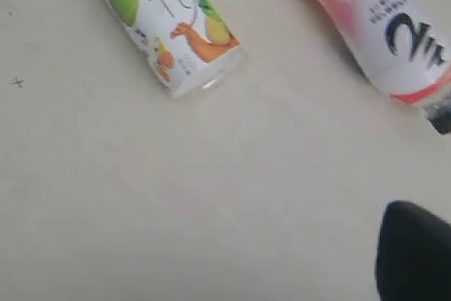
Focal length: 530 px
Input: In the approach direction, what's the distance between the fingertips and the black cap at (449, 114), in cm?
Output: Close to 29.1cm.
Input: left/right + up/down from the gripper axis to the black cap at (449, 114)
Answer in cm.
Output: Go 22.5cm right and 9.4cm down.
